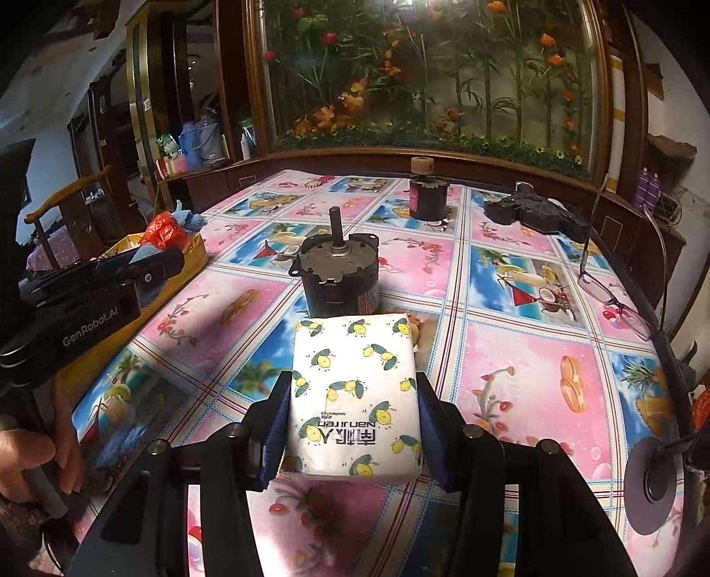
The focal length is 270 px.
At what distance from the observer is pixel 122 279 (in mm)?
104

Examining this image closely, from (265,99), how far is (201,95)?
3.142ft

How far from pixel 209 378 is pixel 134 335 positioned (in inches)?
5.41

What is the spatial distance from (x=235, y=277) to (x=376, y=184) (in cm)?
39.4

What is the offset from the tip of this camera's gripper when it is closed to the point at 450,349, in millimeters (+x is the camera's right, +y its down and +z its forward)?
(73, -4, 64)

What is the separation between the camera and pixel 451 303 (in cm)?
23.3

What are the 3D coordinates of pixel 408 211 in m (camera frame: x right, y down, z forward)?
(0.093, -0.155, 0.418)

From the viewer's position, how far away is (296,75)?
1058 millimetres

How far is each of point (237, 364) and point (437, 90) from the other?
1.370m

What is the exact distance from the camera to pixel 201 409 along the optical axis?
0.163m

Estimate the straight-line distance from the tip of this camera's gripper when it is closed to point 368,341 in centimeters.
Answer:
2.6

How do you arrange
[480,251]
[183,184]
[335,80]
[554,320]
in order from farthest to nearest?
[183,184]
[335,80]
[480,251]
[554,320]

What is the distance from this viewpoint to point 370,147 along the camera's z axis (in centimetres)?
117.5

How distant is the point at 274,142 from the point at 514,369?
1.656 meters

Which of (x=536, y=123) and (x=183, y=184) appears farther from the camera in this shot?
(x=183, y=184)

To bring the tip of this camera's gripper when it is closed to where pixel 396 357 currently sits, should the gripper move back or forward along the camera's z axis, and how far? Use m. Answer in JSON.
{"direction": "back", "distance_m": 0.019}

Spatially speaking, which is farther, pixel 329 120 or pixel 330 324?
pixel 329 120

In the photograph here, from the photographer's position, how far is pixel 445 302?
0.235 metres

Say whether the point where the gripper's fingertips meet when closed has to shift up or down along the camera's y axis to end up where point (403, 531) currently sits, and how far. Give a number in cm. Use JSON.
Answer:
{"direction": "down", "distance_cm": 7.6}

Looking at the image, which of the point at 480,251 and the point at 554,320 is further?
the point at 480,251

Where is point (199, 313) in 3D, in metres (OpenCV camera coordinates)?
(-0.154, 0.007, 0.249)

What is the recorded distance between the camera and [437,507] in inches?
4.27

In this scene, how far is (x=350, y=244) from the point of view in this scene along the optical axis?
0.697 ft

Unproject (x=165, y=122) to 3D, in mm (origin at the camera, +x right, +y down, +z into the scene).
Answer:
(-1478, -1469, 1417)

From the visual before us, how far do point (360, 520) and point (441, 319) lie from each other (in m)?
0.164

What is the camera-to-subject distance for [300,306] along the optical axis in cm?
24.6

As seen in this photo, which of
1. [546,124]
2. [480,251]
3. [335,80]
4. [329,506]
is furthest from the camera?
[335,80]
